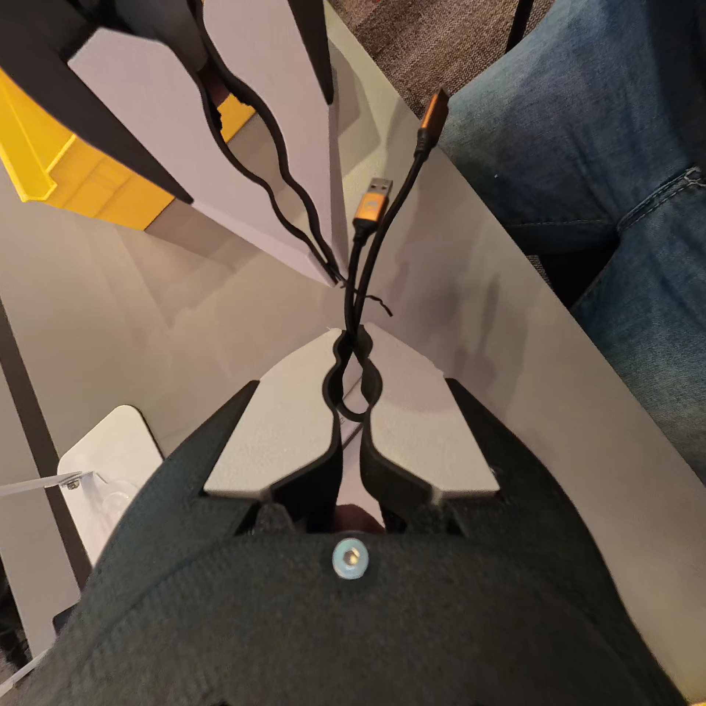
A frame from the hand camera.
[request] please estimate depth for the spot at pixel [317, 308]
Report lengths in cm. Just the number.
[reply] 28.2
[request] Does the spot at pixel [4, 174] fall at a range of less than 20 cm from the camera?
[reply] no
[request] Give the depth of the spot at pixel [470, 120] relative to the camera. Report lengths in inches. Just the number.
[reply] 12.2
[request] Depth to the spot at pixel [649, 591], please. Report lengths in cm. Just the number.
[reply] 20.3
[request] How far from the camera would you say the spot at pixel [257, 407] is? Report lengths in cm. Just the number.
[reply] 8.4
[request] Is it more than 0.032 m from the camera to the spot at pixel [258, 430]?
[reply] yes
